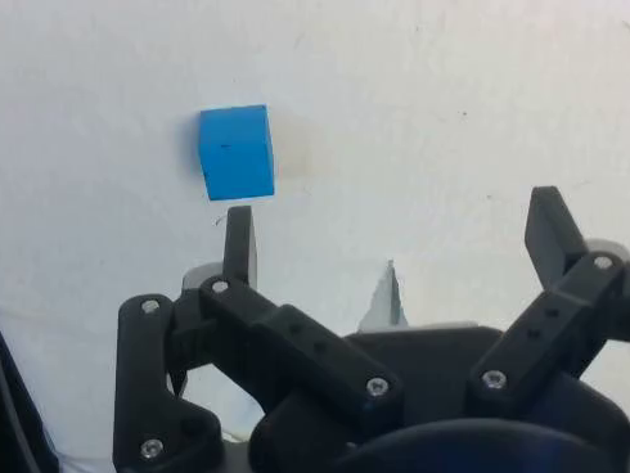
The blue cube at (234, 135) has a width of 2.1in.
